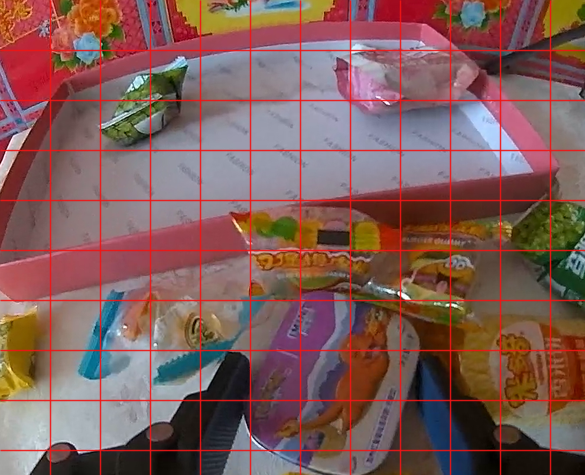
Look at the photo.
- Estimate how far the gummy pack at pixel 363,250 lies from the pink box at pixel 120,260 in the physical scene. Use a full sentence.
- The distance from the pink box at pixel 120,260 to the gummy pack at pixel 363,250 is 96 mm.
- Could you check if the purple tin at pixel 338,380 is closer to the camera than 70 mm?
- no
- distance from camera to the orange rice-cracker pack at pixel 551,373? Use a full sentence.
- The camera is separated from the orange rice-cracker pack at pixel 551,373 by 92 mm.
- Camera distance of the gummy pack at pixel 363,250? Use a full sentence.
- Judging by eye, the gummy pack at pixel 363,250 is 104 mm from the camera.
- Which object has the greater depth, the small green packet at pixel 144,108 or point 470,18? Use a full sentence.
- Between the small green packet at pixel 144,108 and point 470,18, the more distant from the lens is point 470,18.
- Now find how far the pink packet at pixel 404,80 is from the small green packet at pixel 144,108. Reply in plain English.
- Straight-line distance, the small green packet at pixel 144,108 to the pink packet at pixel 404,80: 139 mm.
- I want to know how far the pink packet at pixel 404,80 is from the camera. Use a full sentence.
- Along the camera's viewing axis, the pink packet at pixel 404,80 is 169 mm out.
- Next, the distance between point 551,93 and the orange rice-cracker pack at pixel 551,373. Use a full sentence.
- Measured in 3D, the distance from point 551,93 to the orange rice-cracker pack at pixel 551,373 is 277 mm.
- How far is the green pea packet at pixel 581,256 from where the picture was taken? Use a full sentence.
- The distance from the camera to the green pea packet at pixel 581,256 is 108 mm.
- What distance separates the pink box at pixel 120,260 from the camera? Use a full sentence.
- Along the camera's viewing axis, the pink box at pixel 120,260 is 135 mm out.
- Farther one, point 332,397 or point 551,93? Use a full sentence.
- Between point 332,397 and point 551,93, the object deeper in the scene is point 551,93.
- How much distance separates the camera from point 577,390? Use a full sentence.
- The camera is separated from point 577,390 by 86 mm.
